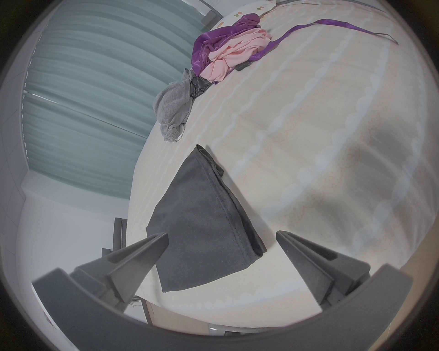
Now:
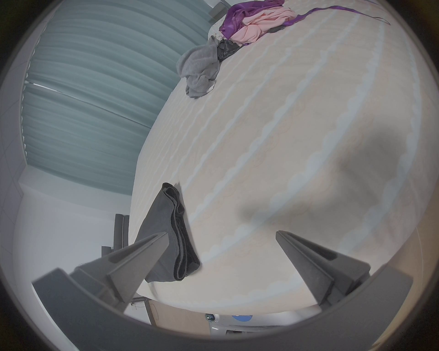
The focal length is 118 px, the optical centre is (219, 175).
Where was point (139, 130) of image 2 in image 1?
[136, 140]
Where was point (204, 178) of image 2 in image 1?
hidden
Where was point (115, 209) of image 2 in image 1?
[114, 212]
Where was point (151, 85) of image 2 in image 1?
[145, 98]
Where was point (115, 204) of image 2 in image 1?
[114, 208]
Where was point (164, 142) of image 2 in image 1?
[150, 172]
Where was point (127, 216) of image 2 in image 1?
[125, 219]
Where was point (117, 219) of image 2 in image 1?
[116, 223]
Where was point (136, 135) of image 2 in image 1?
[133, 145]
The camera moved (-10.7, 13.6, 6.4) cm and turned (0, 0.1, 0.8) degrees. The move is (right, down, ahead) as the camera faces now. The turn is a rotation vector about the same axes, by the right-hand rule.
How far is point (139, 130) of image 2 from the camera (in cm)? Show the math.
Same point in image 1: (136, 140)
Lens distortion: too large to triangulate
Depth by eye ≈ 139.3 cm
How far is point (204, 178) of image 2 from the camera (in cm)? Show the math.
Same point in image 1: hidden, so can't triangulate
Depth by eye ≈ 21.7 cm
